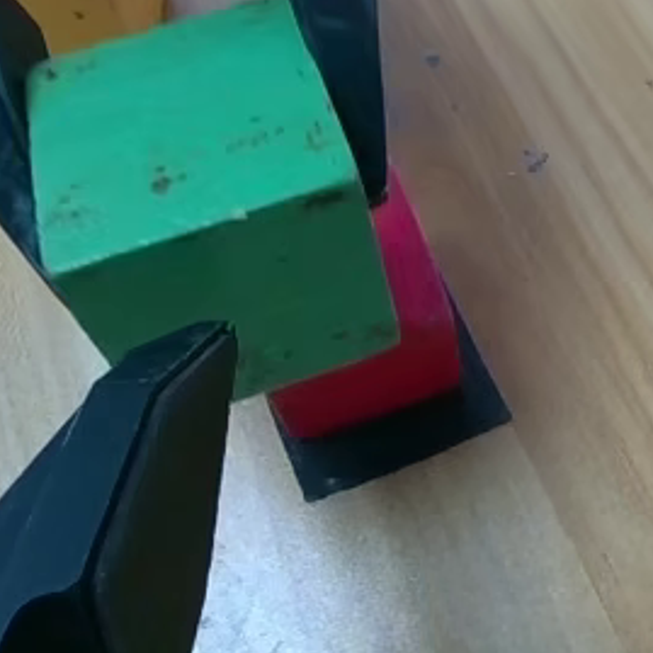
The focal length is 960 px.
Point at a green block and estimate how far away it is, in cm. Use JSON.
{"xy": [207, 190], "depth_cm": 12.3}
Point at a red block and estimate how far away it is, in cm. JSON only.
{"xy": [418, 360], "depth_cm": 21.4}
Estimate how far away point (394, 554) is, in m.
0.21
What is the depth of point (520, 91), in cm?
25.9
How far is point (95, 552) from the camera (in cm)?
8.1
